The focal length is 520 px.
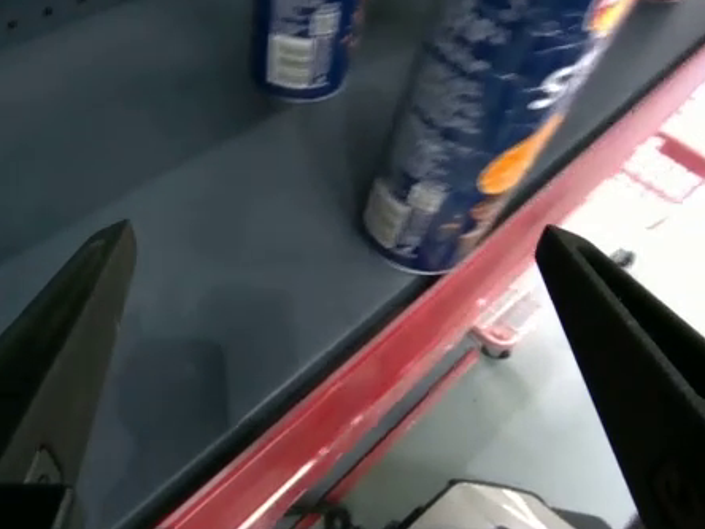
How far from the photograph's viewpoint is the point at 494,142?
20.6cm

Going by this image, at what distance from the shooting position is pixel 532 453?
4.060ft

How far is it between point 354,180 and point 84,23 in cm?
22.5

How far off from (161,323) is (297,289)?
0.068 metres

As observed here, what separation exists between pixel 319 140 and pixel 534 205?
134mm

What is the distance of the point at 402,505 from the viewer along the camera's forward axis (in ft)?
3.634

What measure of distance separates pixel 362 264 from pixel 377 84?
5.77 inches

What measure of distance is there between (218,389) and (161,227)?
0.096 m

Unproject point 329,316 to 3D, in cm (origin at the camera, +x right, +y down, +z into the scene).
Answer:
(-1.1, 2.6, 25.7)

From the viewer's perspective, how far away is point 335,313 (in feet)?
0.848

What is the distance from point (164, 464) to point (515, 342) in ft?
3.651

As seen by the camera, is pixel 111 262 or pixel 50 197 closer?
pixel 111 262

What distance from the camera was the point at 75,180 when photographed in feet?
0.914

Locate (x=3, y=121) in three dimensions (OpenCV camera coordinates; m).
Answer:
(-0.208, -0.085, 0.292)

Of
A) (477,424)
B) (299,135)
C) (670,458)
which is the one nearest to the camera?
(670,458)

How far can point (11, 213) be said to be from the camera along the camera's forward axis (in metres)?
0.261

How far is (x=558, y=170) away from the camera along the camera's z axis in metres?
0.343

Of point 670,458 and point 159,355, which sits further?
point 159,355

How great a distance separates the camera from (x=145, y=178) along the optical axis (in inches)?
11.29

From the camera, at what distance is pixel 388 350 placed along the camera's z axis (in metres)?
0.261

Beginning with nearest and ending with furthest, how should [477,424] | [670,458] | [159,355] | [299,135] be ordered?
[670,458] → [159,355] → [299,135] → [477,424]

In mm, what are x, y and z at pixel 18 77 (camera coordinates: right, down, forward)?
(-212, -119, 312)

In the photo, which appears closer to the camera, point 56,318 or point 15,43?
point 56,318
